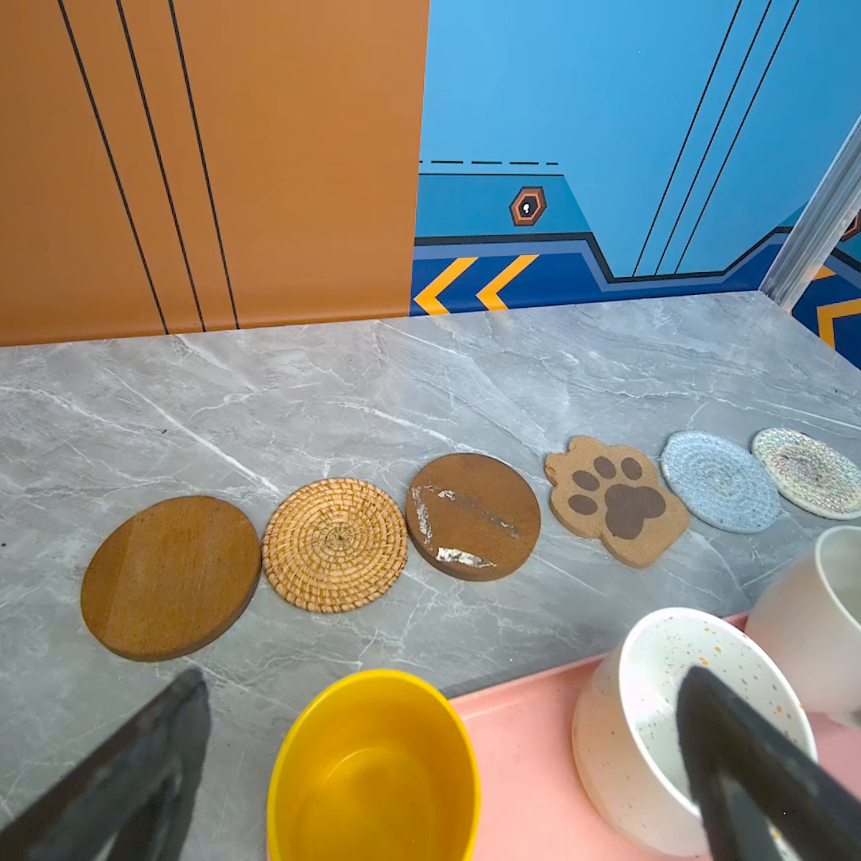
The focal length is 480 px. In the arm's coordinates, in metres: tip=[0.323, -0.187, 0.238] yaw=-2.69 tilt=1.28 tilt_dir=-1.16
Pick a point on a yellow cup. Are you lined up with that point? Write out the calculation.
Yellow cup: at (373, 768)
Where the gripper would land if lowered straight down: below the image
Offset right in the image ≈ -0.008 m
Offset up in the image ≈ 0.039 m
Image right, in the arm's axes = (cos(yaw), sin(yaw)) = (cos(-2.69), sin(-2.69)) = (-0.900, -0.436)
Image up, in the arm's axes = (-sin(yaw), cos(yaw)) = (0.436, -0.900)
Move = offset right · image right + offset up · image up = -0.008 · (-0.900, -0.436) + 0.039 · (0.436, -0.900) = (0.024, -0.032) m
Goal = tip + move = (0.323, -0.187) + (0.024, -0.032) = (0.347, -0.219) m
Distance to move = √(0.024² + (-0.032)²) = 0.040 m
Lined up (within 0.02 m)? 0.040 ≥ 0.02, so no
